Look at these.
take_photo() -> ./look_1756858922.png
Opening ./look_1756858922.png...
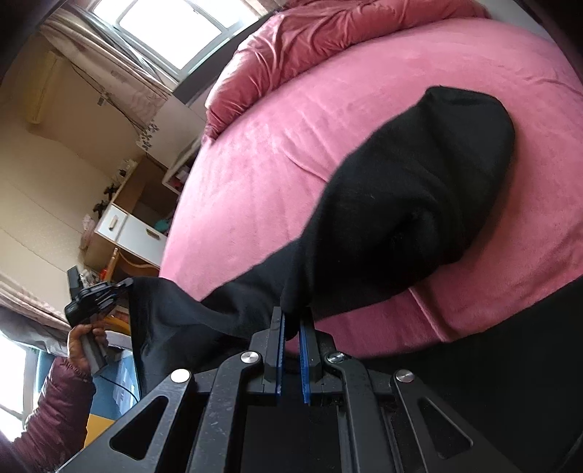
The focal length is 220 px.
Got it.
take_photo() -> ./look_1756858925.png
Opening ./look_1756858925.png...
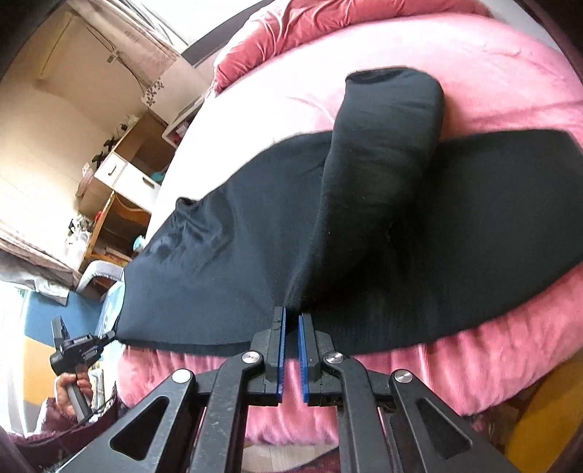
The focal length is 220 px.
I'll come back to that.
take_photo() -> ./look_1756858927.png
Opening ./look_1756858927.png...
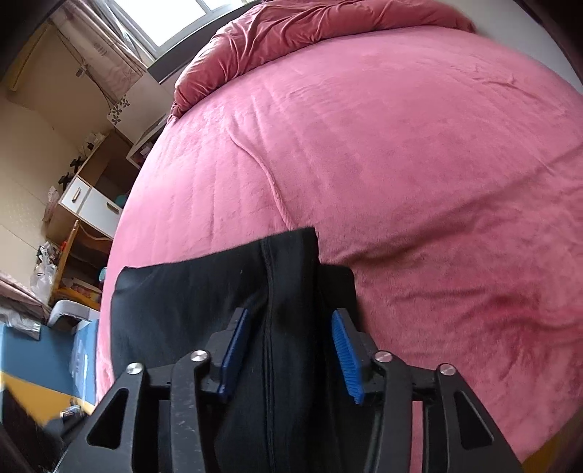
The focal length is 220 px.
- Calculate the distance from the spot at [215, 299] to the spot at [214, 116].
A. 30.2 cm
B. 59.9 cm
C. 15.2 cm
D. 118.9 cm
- B
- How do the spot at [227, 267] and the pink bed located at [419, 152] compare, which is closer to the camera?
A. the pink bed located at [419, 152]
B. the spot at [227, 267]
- B
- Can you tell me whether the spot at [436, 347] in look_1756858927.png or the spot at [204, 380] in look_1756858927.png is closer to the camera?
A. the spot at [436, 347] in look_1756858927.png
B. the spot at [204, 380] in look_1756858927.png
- B
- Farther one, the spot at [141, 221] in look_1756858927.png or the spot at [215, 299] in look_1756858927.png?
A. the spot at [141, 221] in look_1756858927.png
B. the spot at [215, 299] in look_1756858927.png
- A
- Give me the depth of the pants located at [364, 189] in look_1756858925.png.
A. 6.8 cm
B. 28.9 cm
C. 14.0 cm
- C
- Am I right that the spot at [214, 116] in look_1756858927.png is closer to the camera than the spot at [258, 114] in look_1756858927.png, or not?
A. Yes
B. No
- B
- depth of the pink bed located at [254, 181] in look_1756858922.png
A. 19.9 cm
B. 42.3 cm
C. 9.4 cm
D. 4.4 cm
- B
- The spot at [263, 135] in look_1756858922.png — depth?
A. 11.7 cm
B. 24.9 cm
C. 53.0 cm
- C
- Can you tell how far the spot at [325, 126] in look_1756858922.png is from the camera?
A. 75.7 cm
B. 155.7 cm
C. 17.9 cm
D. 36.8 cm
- D
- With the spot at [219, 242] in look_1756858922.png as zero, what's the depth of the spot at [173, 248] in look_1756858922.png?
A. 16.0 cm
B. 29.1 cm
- A
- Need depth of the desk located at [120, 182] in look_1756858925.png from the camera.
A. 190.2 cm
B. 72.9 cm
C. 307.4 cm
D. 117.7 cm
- D
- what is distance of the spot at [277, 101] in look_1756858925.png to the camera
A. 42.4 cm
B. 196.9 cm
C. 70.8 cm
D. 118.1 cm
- A
